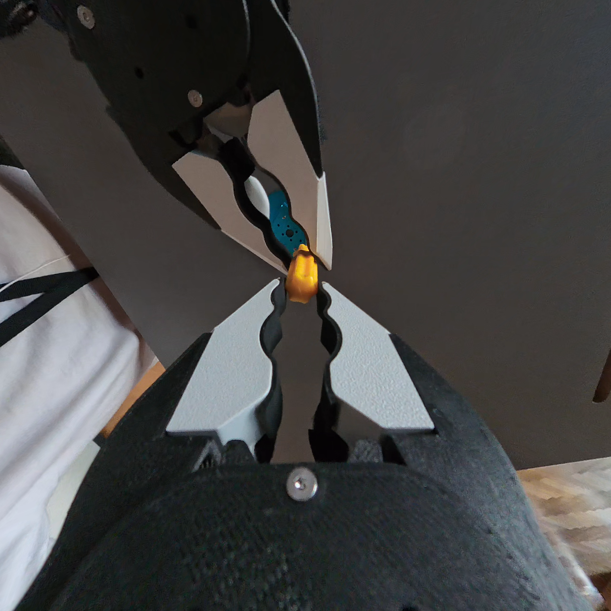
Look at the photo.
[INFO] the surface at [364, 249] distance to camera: 0.275 metres
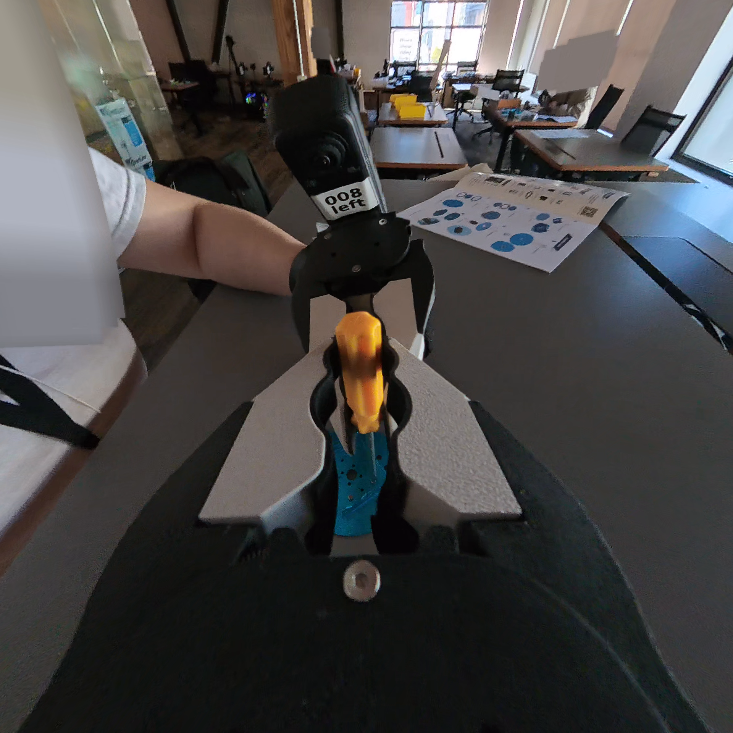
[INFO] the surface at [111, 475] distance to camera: 0.229 metres
